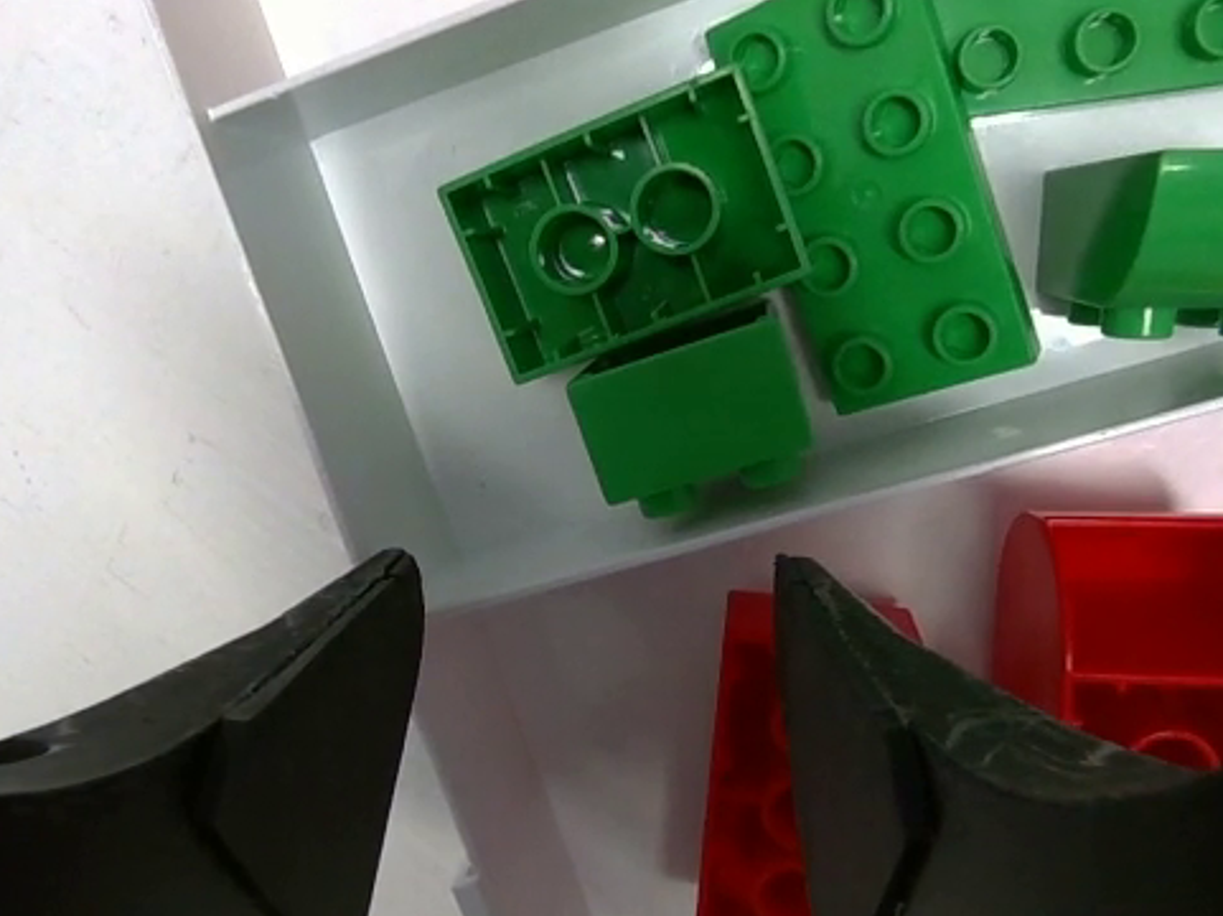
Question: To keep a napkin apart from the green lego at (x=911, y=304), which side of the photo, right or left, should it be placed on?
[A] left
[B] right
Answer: [A] left

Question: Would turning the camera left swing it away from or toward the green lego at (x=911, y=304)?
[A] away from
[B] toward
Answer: [A] away from

